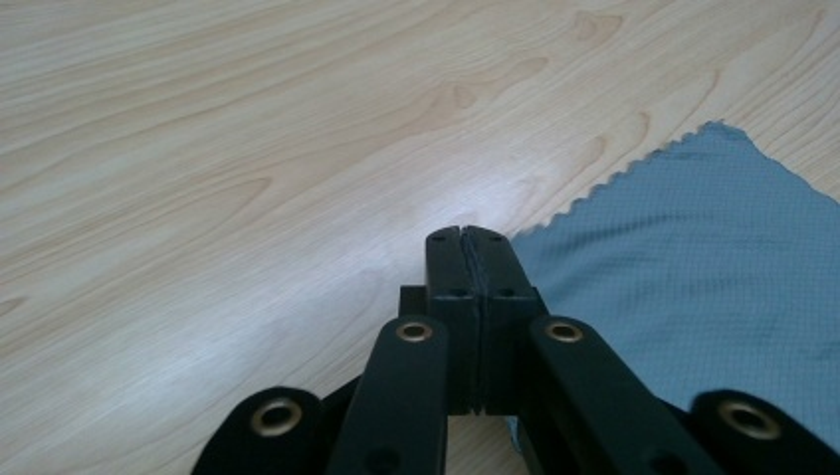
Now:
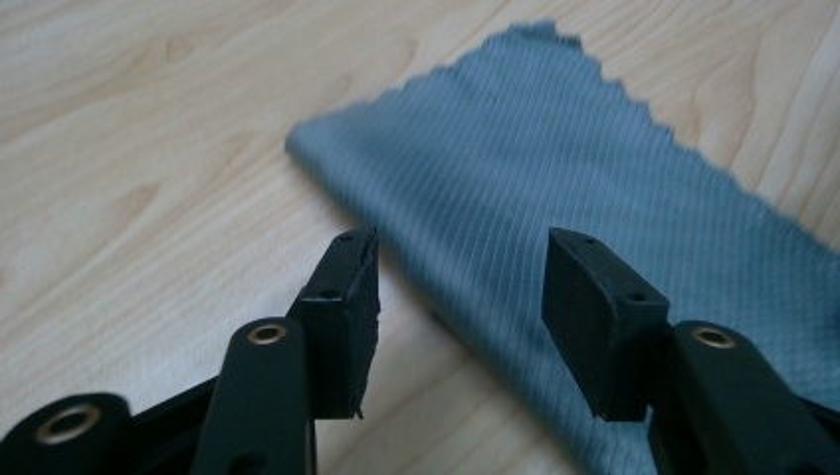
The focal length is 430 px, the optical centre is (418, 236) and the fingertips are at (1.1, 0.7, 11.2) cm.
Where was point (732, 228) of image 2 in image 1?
out of view
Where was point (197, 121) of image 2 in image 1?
[494, 163]
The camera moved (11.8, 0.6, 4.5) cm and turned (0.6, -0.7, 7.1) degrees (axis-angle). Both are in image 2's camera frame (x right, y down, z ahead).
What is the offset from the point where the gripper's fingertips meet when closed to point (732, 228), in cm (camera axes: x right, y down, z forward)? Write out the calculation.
In image 1: out of view, so can't triangulate
Depth ~ 14.2 cm
Right of the camera = (x - centre x) * depth / focal length = (732 - 418) * 14.2 / 430 = 10.4 cm
Down from the camera = (y - centre y) * depth / focal length = (228 - 236) * 14.2 / 430 = -0.3 cm
Offset = (right, down, depth) - fingertips = (10.4, -0.3, 14.2) - (1.1, 0.7, 11.2) = (9.3, -1.0, 3.0) cm
If I closed now, would that point be between the fingertips? no
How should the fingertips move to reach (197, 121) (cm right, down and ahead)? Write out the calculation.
In image 1: (494, 163)
Lens distortion: small
Corrected for the turn = (494, 163) rotated by (-0.6, 0.7, -7.1) degrees = (490, 158)
Parallax in x = 490 - 197 = 293 px
Pixels from centre = 490 - 418 = 72 px
Depth = (focal length * move right - pixels from centre * move ahead) / parallax = (430 * 11.8 - 72 * 4.5) / 293 = (5074 - 324) / 293 = 4750 / 293 = 16.2 cm
Right of the camera = (x - centre x) * depth / focal length = (197 - 418) * 16.2 / 430 = -8.3 cm
Down from the camera = (y - centre y) * depth / focal length = (121 - 236) * 16.2 / 430 = -4.3 cm
Offset = (right, down, depth) - fingertips = (-8.3, -4.3, 16.2) - (1.1, 0.7, 11.2) = (-9.4, -5.0, 5.0) cm
If I closed now, would that point be between the fingertips? no
